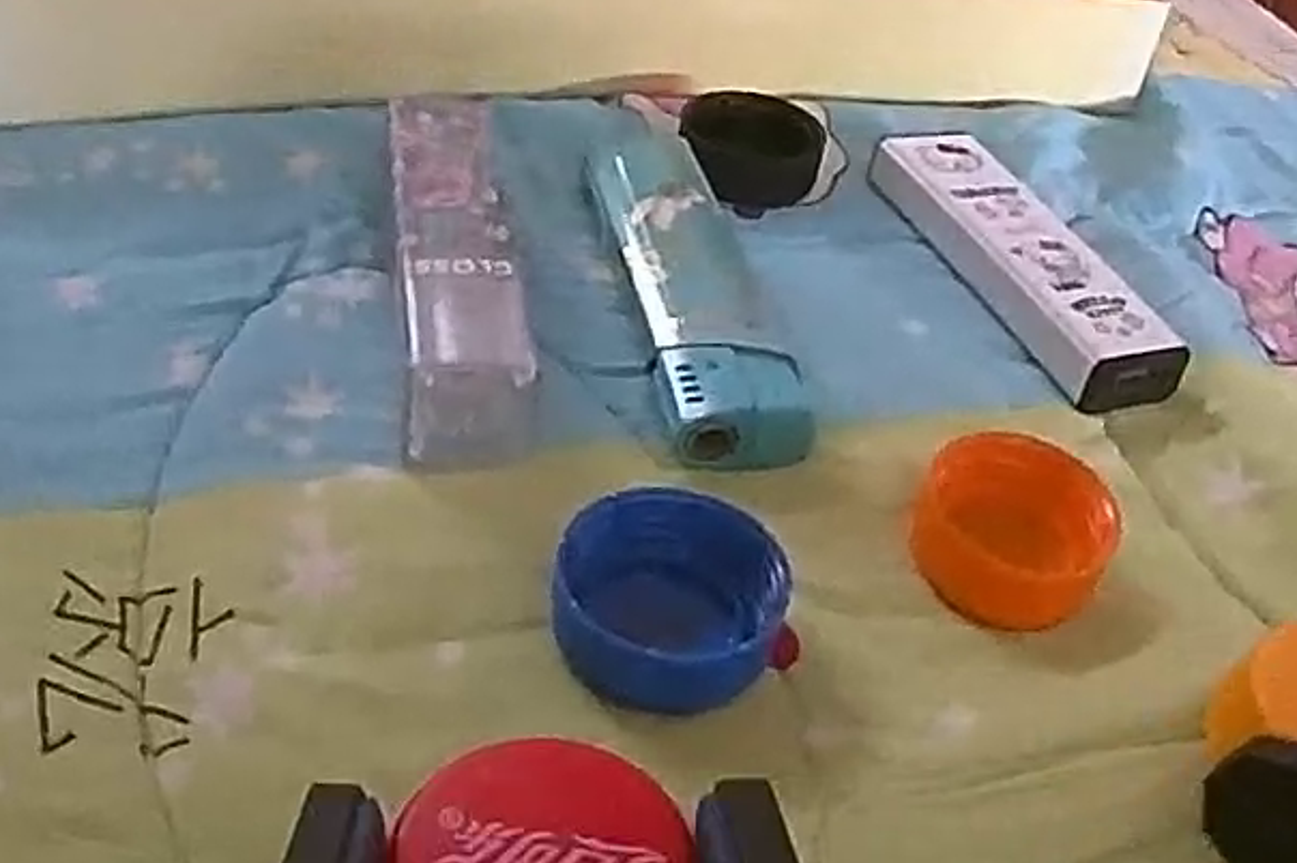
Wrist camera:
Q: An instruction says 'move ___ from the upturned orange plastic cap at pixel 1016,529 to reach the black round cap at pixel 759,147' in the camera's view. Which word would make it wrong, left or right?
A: right
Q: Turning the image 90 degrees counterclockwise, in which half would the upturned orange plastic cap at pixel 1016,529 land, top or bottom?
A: top
